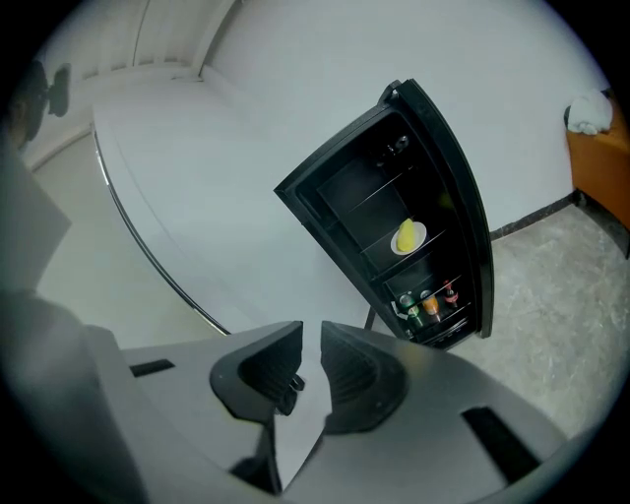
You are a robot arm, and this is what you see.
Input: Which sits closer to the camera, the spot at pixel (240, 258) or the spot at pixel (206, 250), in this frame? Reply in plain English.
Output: Pretty sure it's the spot at pixel (206, 250).
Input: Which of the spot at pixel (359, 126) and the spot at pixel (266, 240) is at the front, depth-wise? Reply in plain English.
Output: the spot at pixel (359, 126)
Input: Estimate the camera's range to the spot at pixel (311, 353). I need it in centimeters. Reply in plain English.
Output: Approximately 69.7 cm.
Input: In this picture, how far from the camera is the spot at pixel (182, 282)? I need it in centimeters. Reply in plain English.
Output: Around 45.1 cm.
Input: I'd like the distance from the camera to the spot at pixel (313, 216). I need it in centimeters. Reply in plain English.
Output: It's 36.7 cm away.
